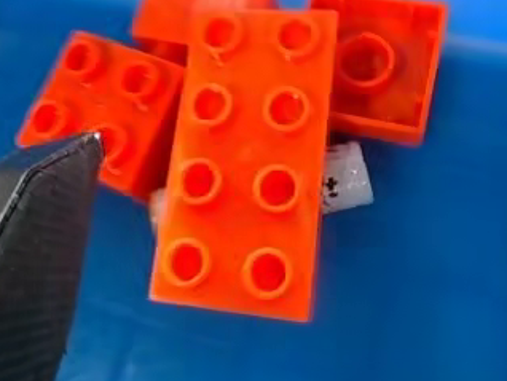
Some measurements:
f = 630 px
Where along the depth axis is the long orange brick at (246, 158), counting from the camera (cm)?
11.8 centimeters or so.
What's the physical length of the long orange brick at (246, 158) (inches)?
Looks like 2.3 inches.
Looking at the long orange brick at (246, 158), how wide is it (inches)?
Somewhere near 1.2 inches.
